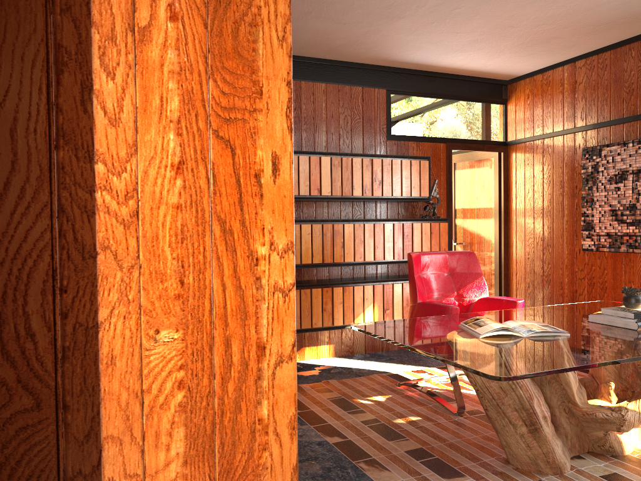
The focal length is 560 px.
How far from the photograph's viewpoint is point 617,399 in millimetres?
2852

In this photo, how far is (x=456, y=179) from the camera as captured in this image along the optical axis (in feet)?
20.1

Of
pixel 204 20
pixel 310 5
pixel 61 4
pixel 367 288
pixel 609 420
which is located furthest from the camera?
pixel 367 288

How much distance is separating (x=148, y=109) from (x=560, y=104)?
15.9ft

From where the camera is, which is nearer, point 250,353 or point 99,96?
point 99,96

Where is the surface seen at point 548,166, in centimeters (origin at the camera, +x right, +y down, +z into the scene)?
(210, -68, 511)

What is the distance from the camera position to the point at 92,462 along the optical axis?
0.88 metres

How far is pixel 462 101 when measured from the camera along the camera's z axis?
539 centimetres

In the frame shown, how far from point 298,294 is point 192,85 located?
351 centimetres

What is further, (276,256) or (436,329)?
(436,329)

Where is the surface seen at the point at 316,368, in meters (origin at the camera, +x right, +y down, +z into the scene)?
(-0.03, 1.03, 4.48)

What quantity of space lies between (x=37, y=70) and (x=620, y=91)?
4647 millimetres

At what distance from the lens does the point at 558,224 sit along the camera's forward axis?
16.5 feet

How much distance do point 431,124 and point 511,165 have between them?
0.97 metres

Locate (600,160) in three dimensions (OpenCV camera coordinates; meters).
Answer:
(2.28, -0.65, 4.51)

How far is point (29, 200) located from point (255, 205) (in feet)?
1.16

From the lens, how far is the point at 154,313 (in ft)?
2.99

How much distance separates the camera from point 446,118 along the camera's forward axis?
5.31 metres

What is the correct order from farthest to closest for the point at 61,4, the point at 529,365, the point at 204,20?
the point at 529,365
the point at 204,20
the point at 61,4

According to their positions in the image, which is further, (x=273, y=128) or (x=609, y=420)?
(x=609, y=420)

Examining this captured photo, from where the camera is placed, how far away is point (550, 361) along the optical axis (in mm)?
2062

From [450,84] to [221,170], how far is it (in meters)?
4.76

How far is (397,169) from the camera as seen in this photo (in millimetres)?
4714
